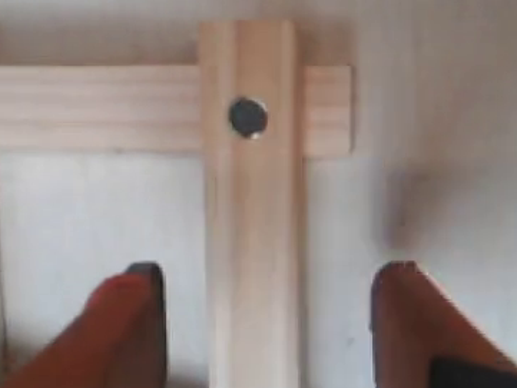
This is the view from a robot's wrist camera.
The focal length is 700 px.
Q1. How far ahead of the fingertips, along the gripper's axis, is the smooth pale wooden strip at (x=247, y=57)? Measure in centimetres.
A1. About 1.8 centimetres along the axis.

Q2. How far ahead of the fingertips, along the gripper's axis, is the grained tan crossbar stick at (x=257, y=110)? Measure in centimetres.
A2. About 1.5 centimetres along the axis.

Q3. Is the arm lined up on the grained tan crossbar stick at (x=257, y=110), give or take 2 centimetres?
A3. no

